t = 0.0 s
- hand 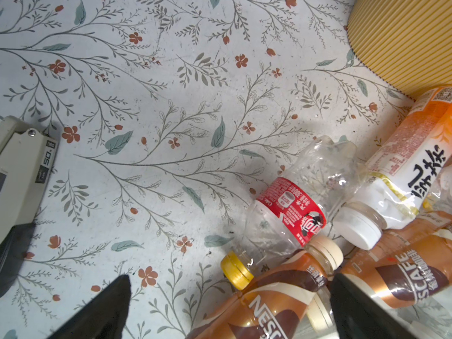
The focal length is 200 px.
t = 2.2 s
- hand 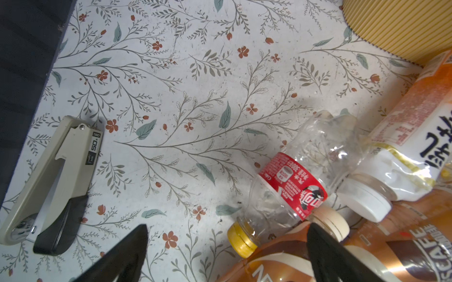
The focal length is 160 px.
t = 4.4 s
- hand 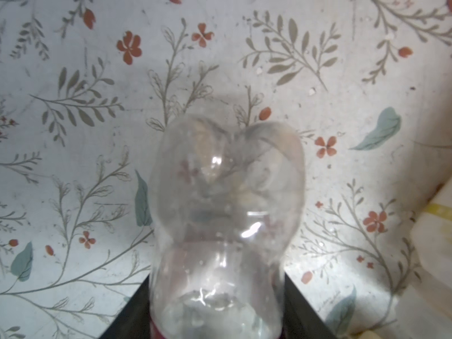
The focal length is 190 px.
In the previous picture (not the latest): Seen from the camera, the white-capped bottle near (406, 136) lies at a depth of 15 centimetres.
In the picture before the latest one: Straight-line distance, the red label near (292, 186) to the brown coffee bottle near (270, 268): 7 centimetres.
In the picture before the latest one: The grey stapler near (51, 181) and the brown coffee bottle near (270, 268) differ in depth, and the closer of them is the brown coffee bottle.
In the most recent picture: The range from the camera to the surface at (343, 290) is 12 centimetres.
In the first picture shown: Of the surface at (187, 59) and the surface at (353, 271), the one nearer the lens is the surface at (353, 271).
